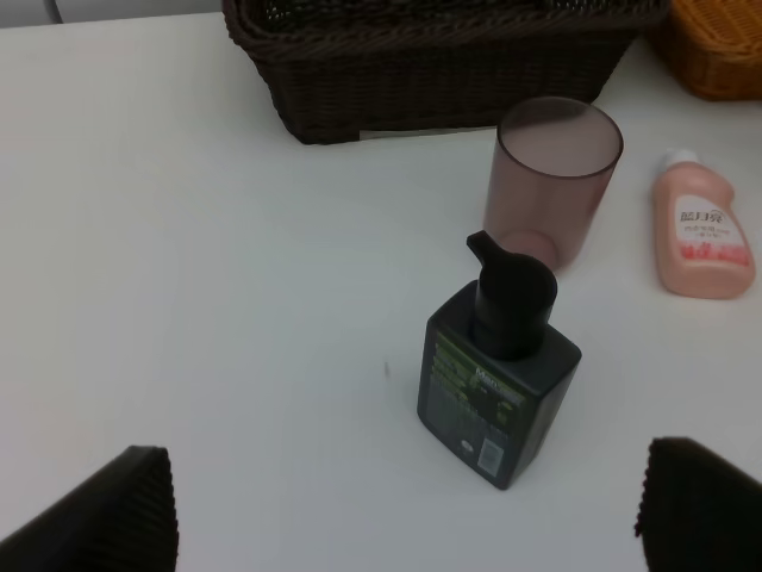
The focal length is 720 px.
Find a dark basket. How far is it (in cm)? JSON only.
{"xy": [441, 61], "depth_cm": 50.4}
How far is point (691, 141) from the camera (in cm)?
58.6
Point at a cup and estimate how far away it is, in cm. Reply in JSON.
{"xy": [556, 179], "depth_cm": 40.6}
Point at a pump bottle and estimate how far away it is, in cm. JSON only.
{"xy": [497, 371], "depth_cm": 31.7}
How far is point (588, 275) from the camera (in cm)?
49.7
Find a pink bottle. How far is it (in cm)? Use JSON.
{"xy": [703, 228], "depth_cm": 47.0}
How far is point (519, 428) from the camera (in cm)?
33.5
